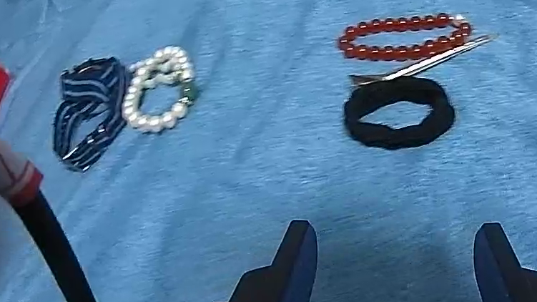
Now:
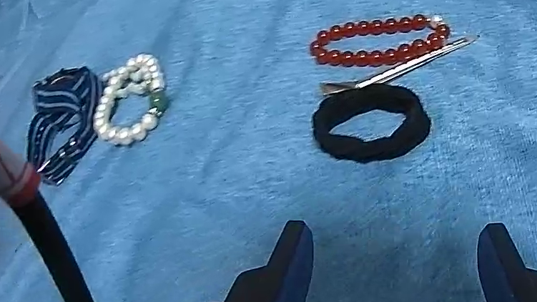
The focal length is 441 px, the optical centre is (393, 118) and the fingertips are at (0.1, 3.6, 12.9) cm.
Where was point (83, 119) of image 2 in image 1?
[111, 107]
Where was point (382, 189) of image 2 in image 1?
[410, 174]
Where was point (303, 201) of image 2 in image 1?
[334, 186]
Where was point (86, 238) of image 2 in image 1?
[114, 223]
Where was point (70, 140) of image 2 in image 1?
[98, 128]
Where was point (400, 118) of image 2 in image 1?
[426, 109]
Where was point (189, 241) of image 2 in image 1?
[221, 224]
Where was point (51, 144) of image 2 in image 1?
[76, 132]
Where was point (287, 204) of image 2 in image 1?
[319, 188]
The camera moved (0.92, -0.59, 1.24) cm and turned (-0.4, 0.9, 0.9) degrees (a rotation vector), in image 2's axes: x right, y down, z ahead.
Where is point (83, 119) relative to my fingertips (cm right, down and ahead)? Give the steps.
In image 1: (111, 107)
Lens distortion: too large to triangulate
Depth by eye ≈ 23.2 cm
Right of the camera ≈ -20.0 cm
Down from the camera ≈ 0.0 cm
From the fingertips = (right, down, depth) − fingertips = (-20.0, 0.0, 23.2) − (0.1, 3.6, 12.9) = (-20.1, -3.6, 10.3) cm
Between the fingers? no
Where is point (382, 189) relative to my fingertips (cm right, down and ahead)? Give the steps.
In image 1: (410, 174)
Lens distortion: small
Corrected for the turn = (410, 174) rotated by (0.4, -0.9, -0.9) degrees = (404, 171)
Parallax in x = 404 − 382 = 22 px
Pixels from centre = 404 − 393 = 11 px
Depth = (focal length × move right − pixels from centre × move ahead) ÷ parallax = (441 × 0.92 − 11 × 1.24) ÷ 22 = (405.72 − 13.64) ÷ 22 = 392.08 ÷ 22 = 17.8 cm
Right of the camera = (x − centre x) × depth ÷ focal length = (382 − 393) × 17.8 ÷ 441 = -0.4 cm
Down from the camera = (y − centre y) × depth ÷ focal length = (189 − 118) × 17.8 ÷ 441 = 2.9 cm
From the fingertips = (right, down, depth) − fingertips = (-0.4, 2.9, 17.8) − (0.1, 3.6, 12.9) = (-0.5, -0.7, 4.9) cm
Between the fingers? no
